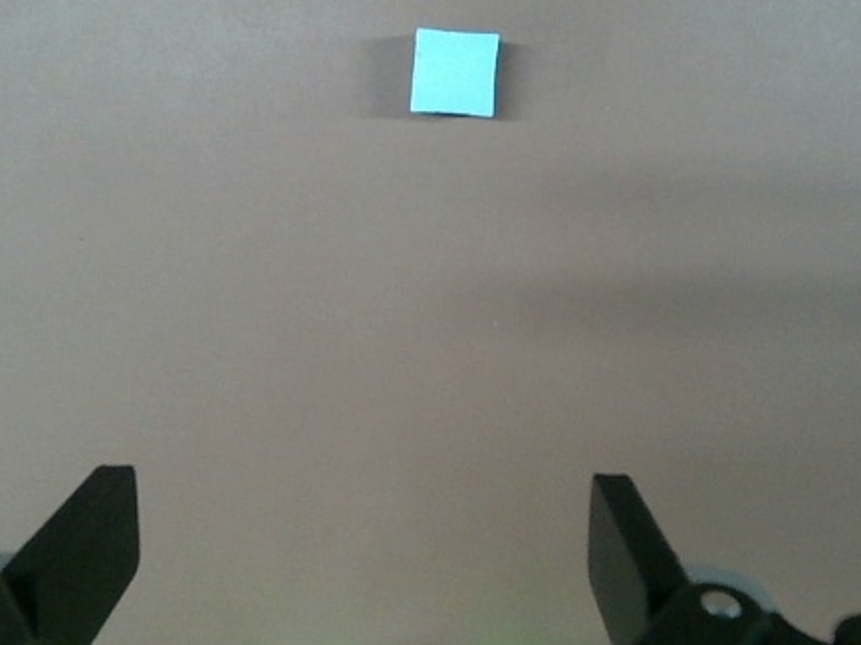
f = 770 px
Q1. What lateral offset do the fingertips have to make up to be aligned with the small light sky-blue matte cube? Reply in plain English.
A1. From here, 3.9 cm to the right.

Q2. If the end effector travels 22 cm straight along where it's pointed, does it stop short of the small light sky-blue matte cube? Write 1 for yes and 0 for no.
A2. 1

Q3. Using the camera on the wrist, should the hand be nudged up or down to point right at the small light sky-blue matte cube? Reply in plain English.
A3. The answer is up.

